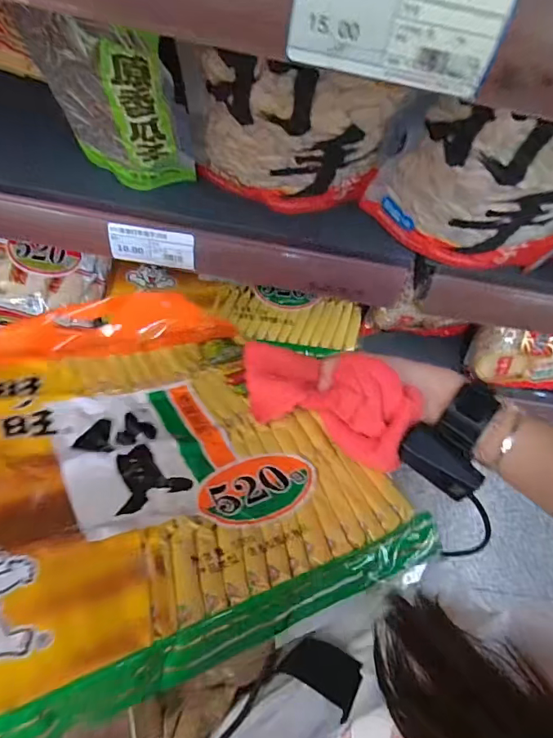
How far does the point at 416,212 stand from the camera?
1.281 ft

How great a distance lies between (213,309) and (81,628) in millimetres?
471

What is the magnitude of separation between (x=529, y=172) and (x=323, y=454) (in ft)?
0.881

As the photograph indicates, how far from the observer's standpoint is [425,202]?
378mm

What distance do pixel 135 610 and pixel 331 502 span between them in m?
0.167

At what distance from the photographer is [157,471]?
371 mm

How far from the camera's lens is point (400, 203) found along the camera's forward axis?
40.0cm

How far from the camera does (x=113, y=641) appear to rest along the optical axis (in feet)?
0.817

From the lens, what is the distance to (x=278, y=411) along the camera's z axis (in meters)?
0.448

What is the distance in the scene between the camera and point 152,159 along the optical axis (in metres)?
0.378

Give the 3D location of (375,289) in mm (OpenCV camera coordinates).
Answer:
(98, -78, 456)

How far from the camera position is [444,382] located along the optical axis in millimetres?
404

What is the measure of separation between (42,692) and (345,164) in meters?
0.386

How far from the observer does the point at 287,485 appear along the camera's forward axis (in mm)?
380

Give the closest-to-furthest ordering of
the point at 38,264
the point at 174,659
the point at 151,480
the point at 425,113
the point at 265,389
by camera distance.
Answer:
the point at 174,659, the point at 425,113, the point at 151,480, the point at 265,389, the point at 38,264

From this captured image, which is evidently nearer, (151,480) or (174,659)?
(174,659)

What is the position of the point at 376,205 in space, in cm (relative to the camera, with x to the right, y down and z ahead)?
(9.1, -14.9, 42.0)

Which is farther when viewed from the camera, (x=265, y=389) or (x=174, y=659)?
(x=265, y=389)

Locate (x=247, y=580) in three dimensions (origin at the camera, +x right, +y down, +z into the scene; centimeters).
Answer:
(-1.9, 13.7, 29.9)

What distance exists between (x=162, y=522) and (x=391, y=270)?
30.2cm

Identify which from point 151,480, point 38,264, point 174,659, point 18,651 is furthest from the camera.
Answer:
point 38,264

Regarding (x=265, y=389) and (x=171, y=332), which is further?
(x=171, y=332)

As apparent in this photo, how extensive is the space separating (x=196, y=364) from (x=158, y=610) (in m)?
0.276
